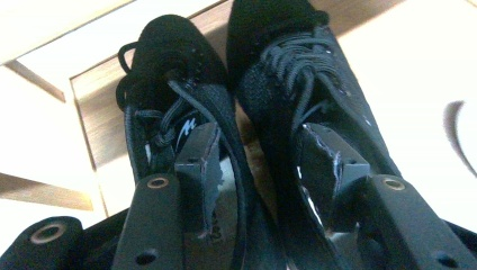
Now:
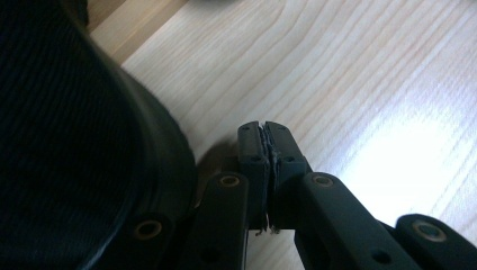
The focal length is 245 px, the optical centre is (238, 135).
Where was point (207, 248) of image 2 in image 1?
on the gripper
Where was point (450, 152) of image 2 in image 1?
out of view
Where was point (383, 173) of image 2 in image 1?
out of view
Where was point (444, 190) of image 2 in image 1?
out of view
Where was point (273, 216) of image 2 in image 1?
moved
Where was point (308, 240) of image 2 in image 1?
on the gripper
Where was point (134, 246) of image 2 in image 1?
on the gripper
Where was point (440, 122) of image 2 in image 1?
out of view
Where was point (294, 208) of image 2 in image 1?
on the gripper
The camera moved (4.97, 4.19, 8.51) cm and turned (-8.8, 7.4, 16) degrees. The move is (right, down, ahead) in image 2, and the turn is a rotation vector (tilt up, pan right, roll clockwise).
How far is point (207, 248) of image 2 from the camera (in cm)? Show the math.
Same point in image 1: it moves with the camera, so can't triangulate
Estimated depth ~ 5.0 cm
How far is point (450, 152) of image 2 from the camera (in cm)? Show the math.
Same point in image 1: out of view, so can't triangulate
Estimated depth ~ 11.3 cm
